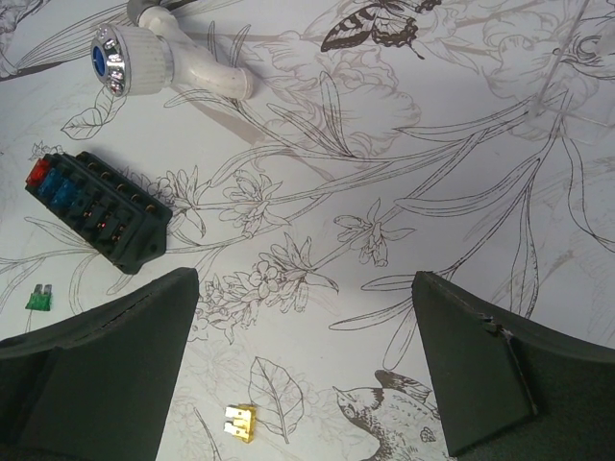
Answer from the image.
What's the z-distance of the table cover located at (384, 143) from the camera? Tell me briefly.
It's about 8.9 inches away.
Distance between the table cover located at (384, 143) and the yellow fuse located at (240, 424) please
Tell me briefly.
About 7.4 inches, straight-line.
What distance is the yellow fuse located at (240, 424) from the camera at? Tell me briefly.
It's 8.7 inches away.
Give me the range from the camera to the green fuse located at (38, 300). Tell me briefly.
Around 10.9 inches.
